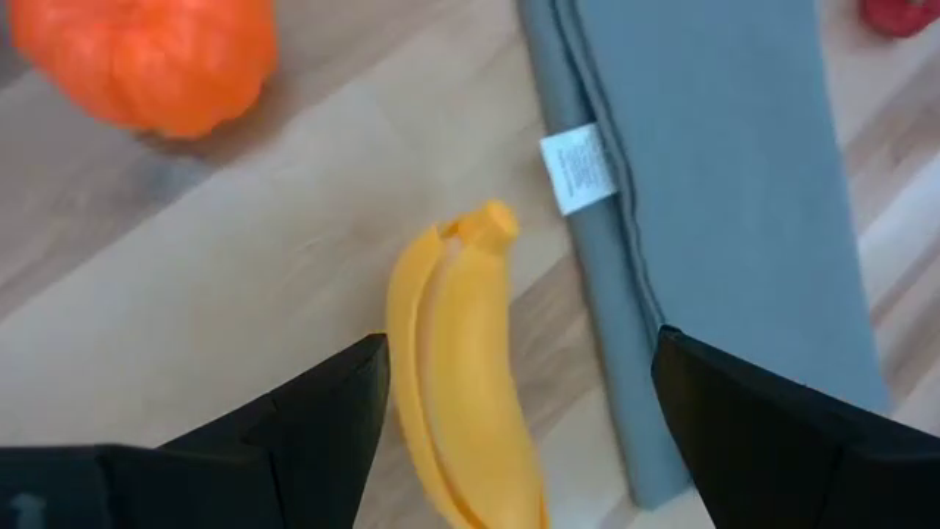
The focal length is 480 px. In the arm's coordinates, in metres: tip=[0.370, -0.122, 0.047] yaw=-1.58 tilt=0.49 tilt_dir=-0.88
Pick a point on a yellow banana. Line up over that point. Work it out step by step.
Yellow banana: pixel (463, 384)
Spot straight below the gripper: (489, 339)
Gap right in the picture ≈ -0.007 m
Gap up in the picture ≈ -0.011 m
Picture right, in the arm's axes = (cos(yaw), sin(yaw)) = (cos(-1.58), sin(-1.58)) = (-0.009, -1.000)
Picture up, in the arm's axes = (-sin(yaw), cos(yaw)) = (1.000, -0.009)
Move = gap right × picture right + gap up × picture up = -0.007 × (-0.009, -1.000) + (-0.011) × (1.000, -0.009) = (-0.011, 0.007) m
Goal = tip + move = (0.370, -0.122) + (-0.011, 0.007) = (0.359, -0.115) m
Distance to move = √((-0.011)² + 0.007²) = 0.013 m
Lined up before moving (within 0.02 m)? 0.013 < 0.02, so yes
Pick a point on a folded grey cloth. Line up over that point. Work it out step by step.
Folded grey cloth: pixel (705, 221)
Spot straight below the gripper: (489, 339)
Gap right in the picture ≈ 0.096 m
Gap up in the picture ≈ 0.034 m
Picture right, in the arm's axes = (cos(yaw), sin(yaw)) = (cos(-1.58), sin(-1.58)) = (-0.009, -1.000)
Picture up, in the arm's axes = (-sin(yaw), cos(yaw)) = (1.000, -0.009)
Move = gap right × picture right + gap up × picture up = 0.096 × (-0.009, -1.000) + 0.034 × (1.000, -0.009) = (0.033, -0.096) m
Goal = tip + move = (0.370, -0.122) + (0.033, -0.096) = (0.403, -0.218) m
Distance to move = √(0.033² + (-0.096)²) = 0.102 m
Lined up before moving (within 0.02 m)? 0.102 ≥ 0.02, so no
